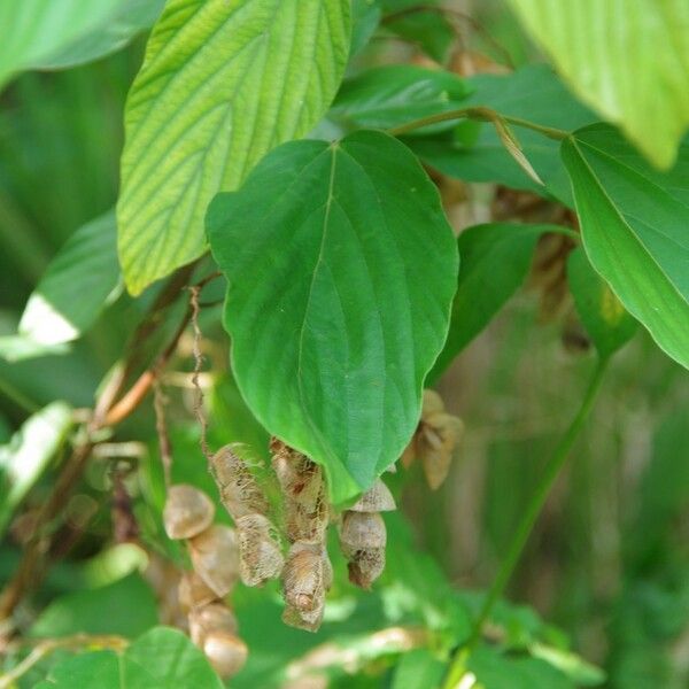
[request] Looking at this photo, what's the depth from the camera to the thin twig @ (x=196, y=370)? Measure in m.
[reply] 0.404 m.
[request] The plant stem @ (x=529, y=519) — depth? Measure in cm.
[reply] 48.1 cm.
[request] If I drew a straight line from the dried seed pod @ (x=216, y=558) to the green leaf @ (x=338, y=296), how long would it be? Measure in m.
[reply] 0.094 m.
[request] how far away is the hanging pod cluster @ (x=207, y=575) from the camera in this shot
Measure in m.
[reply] 0.449 m.
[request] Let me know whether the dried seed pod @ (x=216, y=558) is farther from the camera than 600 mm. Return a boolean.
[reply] False
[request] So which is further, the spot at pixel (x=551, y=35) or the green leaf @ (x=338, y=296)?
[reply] The green leaf @ (x=338, y=296).
